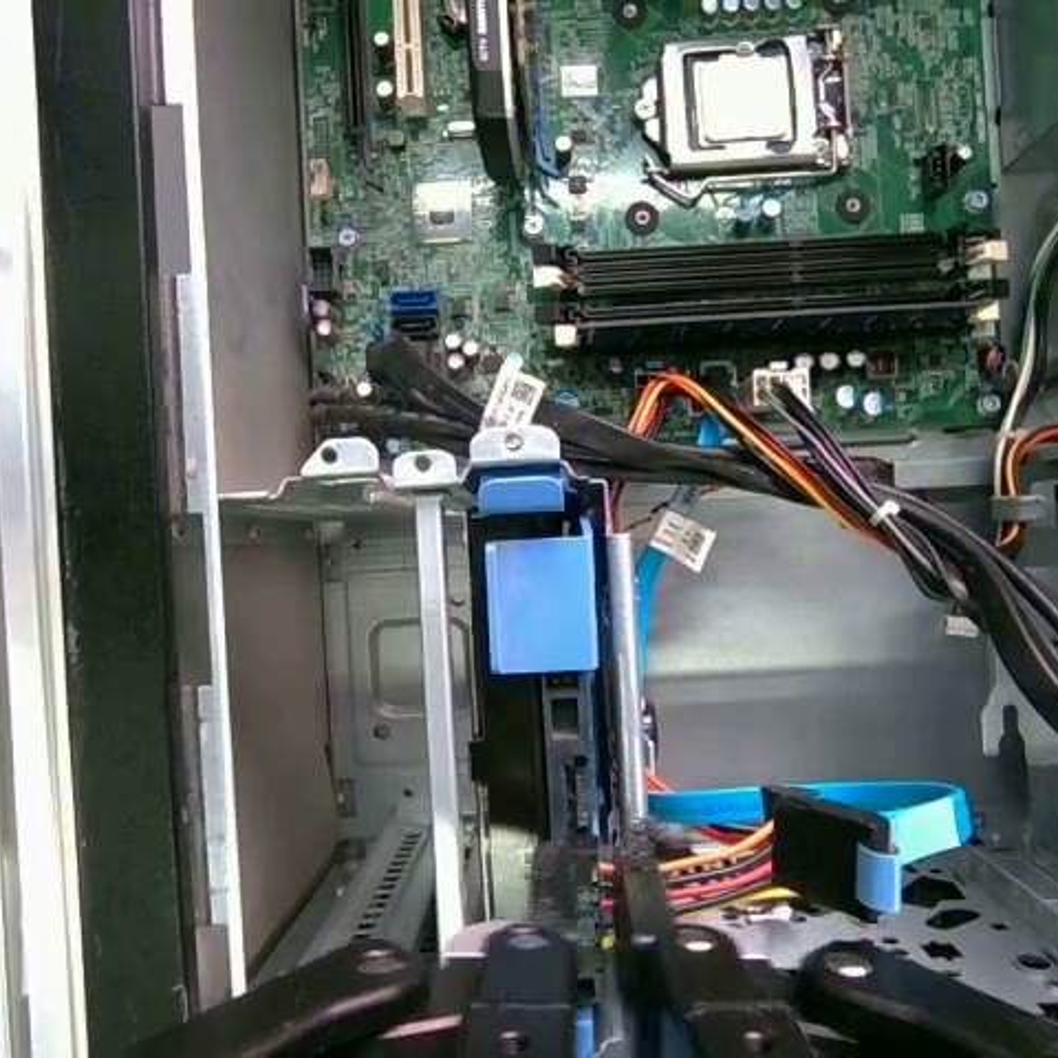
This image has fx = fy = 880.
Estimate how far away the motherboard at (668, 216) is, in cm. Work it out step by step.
Actual span ≈ 24.3 cm
Endpoints: (307, 216), (992, 216)
Span in the image = 992 − 307 = 685 px
Depth = focal length × actual span / span in the image = 880 × 24.3 / 685 = 31.2 cm
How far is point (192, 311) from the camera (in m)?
0.16
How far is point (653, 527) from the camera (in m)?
0.27
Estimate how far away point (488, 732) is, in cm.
17.4
